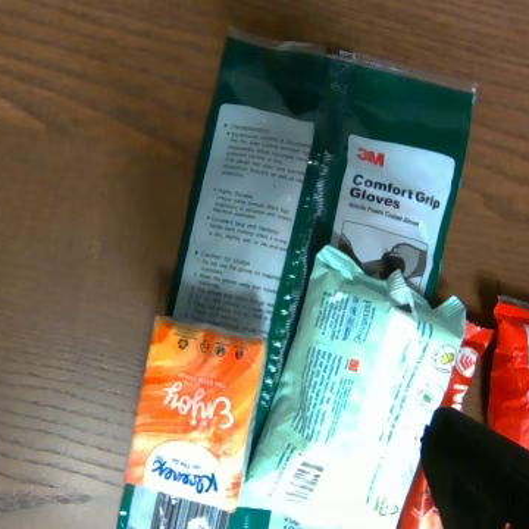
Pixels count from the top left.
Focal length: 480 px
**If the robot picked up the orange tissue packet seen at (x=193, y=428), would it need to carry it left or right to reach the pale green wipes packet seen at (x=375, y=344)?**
Right.

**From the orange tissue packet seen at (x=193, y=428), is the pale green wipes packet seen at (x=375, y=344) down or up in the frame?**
Up.

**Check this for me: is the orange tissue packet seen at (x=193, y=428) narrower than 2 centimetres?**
Nope.

